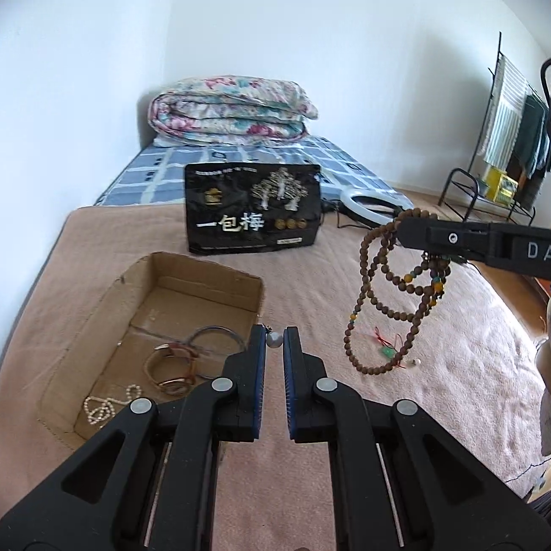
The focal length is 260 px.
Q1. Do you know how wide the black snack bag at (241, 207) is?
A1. 15.2 centimetres

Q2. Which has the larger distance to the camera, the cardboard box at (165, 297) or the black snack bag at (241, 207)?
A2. The black snack bag, by depth.

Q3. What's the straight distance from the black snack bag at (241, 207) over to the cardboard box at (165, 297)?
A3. About 18.8 centimetres.

